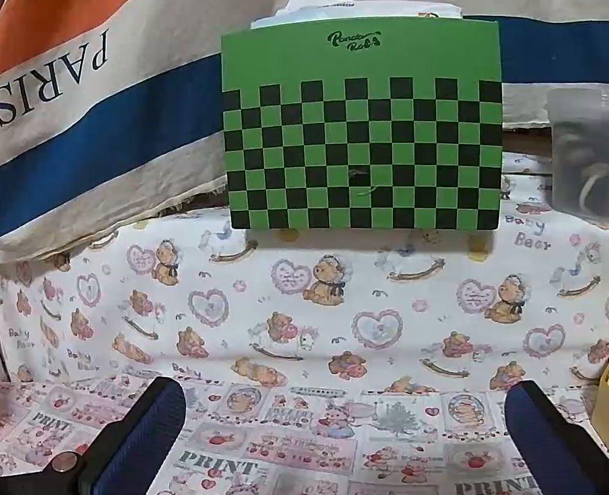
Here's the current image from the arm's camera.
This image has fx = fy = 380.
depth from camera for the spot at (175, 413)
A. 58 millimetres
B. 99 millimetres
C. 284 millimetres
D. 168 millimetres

B

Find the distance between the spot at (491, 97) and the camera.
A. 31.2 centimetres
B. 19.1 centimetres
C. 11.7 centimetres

B

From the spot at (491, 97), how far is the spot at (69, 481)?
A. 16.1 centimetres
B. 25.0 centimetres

B

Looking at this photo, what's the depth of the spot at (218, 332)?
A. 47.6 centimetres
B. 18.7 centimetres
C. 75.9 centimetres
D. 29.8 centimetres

D

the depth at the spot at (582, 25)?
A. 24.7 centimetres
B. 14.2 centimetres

A

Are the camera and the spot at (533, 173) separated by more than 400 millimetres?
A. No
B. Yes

A

